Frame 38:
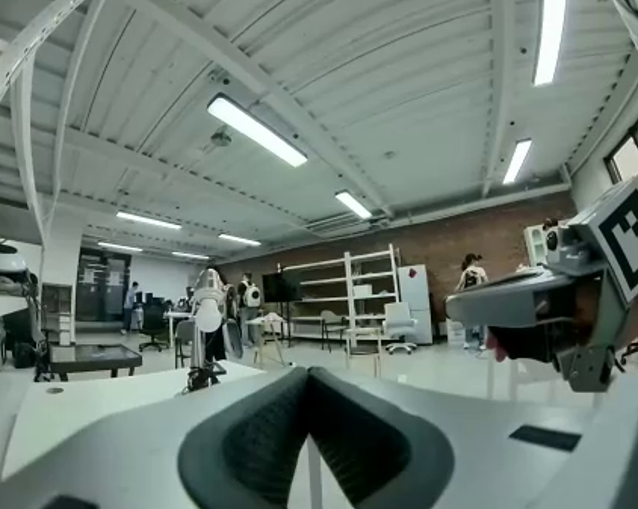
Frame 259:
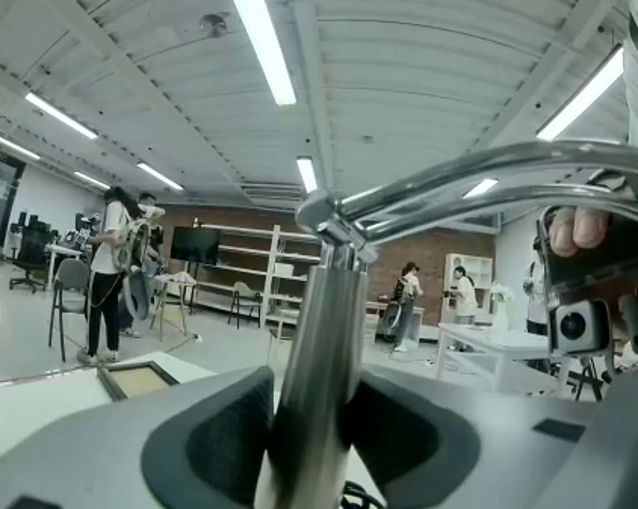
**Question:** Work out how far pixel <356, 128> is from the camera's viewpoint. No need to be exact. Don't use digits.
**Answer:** Two hundred fifty-seven centimetres

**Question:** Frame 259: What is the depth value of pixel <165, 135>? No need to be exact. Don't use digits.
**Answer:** Two hundred eighty-six centimetres

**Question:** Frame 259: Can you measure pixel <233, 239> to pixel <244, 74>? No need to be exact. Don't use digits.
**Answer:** Three hundred twenty-five centimetres

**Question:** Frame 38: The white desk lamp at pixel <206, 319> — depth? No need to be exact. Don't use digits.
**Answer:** Thirty-nine centimetres

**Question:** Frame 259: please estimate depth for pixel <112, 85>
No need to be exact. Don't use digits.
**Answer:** One hundred sixty-eight centimetres

